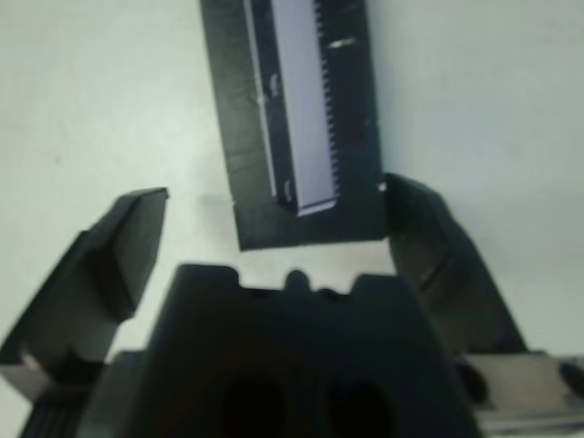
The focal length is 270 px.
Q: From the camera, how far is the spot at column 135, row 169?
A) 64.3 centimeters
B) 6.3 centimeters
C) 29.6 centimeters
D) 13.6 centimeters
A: D) 13.6 centimeters
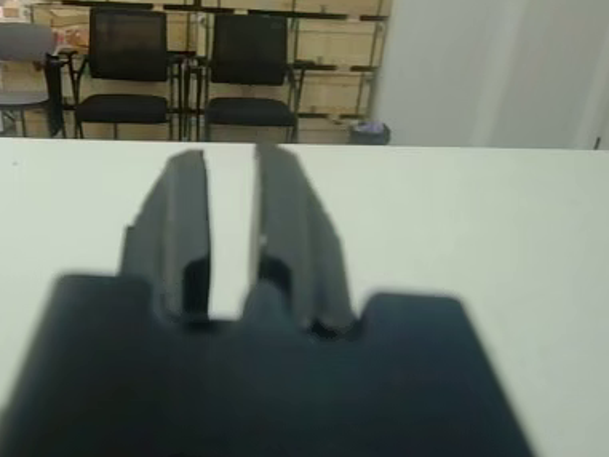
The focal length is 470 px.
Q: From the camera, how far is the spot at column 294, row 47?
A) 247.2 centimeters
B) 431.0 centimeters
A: A) 247.2 centimeters
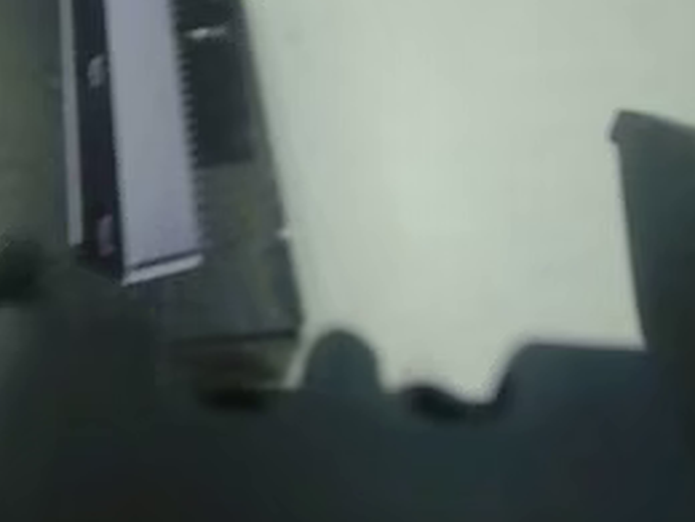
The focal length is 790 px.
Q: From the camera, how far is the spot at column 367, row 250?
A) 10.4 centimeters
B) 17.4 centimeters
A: B) 17.4 centimeters
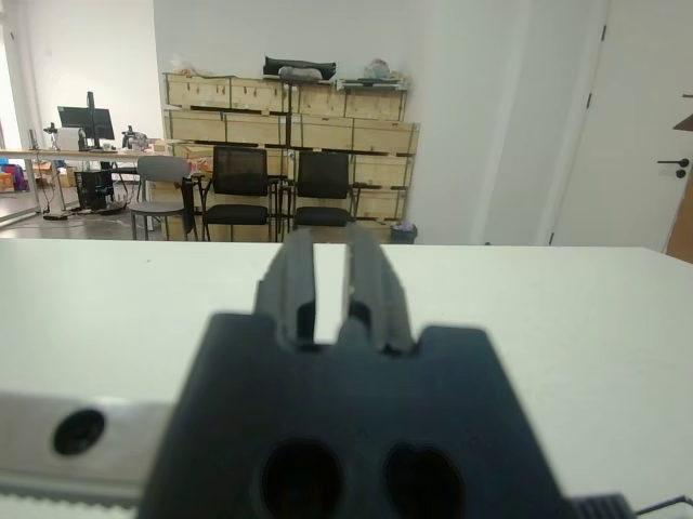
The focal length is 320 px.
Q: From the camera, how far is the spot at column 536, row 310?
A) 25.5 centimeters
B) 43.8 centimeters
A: B) 43.8 centimeters
